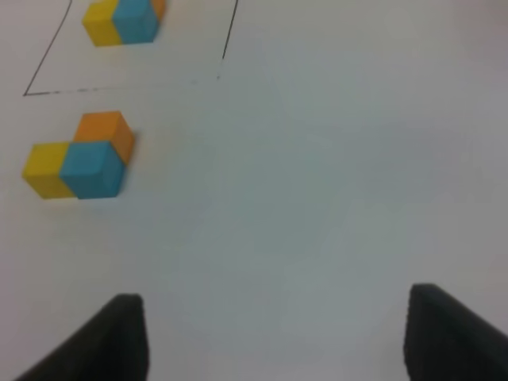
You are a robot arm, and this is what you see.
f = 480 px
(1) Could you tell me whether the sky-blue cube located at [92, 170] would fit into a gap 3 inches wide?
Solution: Yes.
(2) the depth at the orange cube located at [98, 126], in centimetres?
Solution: Around 47 centimetres.
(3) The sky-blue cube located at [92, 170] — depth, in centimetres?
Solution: Around 44 centimetres.
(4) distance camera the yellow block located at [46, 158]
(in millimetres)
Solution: Around 456 millimetres.
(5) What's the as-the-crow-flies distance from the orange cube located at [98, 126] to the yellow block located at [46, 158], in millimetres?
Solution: Around 56 millimetres.
